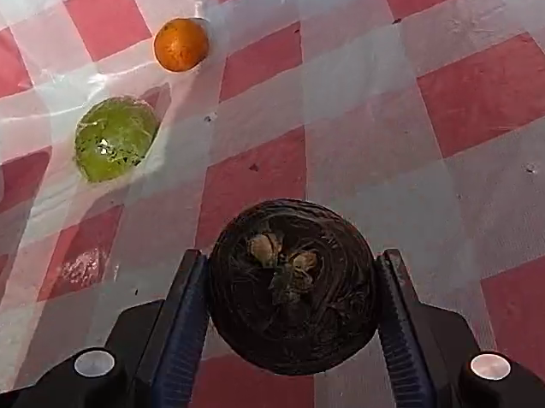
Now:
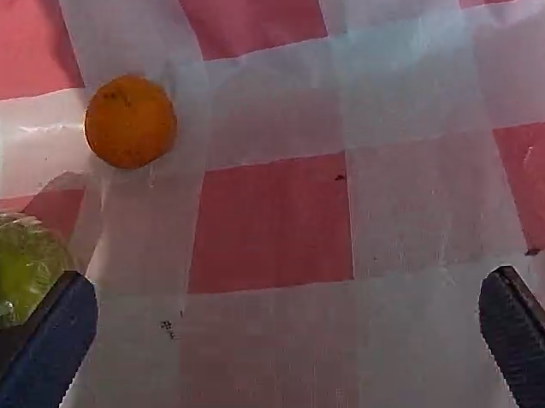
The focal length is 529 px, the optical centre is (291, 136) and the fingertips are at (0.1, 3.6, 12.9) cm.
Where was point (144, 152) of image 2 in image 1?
[192, 59]
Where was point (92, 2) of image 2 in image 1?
out of view
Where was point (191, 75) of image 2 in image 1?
[211, 11]
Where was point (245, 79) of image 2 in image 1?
[243, 5]
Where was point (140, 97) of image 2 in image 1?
[185, 29]
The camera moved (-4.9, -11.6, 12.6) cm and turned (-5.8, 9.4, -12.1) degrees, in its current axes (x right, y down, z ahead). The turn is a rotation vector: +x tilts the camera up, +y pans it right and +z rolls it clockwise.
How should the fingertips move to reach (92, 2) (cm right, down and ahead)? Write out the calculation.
Match in image 1: out of view, so can't triangulate
Depth by eye ≈ 20.3 cm
Right of the camera ≈ -8.2 cm
Down from the camera ≈ -5.6 cm
Offset = (right, down, depth) - fingertips = (-8.2, -5.6, 20.3) - (0.1, 3.6, 12.9) = (-8.3, -9.2, 7.4) cm
Would closing now pinch that exact spot? no
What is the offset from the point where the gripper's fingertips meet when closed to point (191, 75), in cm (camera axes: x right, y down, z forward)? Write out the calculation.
Match in image 1: (211, 11)
Lens distortion: small
Corrected for the turn = (211, 11) rotated by (5.8, -9.4, 12.1) degrees = (152, -77)
Disparity in y = -77 - 75 = -152 px
Pixels from centre = -77 - 136 = -213 px
Depth = (focal length · move down - pixels from centre · move ahead) / disparity = (529 · (-11.6) - (-213) · 12.6) / (-152) = (-6136.4 - (-2683.8)) / (-152) = -3452.6 / (-152) = 22.7 cm
Right of the camera = (x - centre x) · depth / focal length = (191 - 291) · 22.7 / 529 = -4.3 cm
Down from the camera = (y - centre y) · depth / focal length = (75 - 136) · 22.7 / 529 = -2.6 cm
Offset = (right, down, depth) - fingertips = (-4.3, -2.6, 22.7) - (0.1, 3.6, 12.9) = (-4.4, -6.2, 9.8) cm
Would closing now pinch that exact spot? no
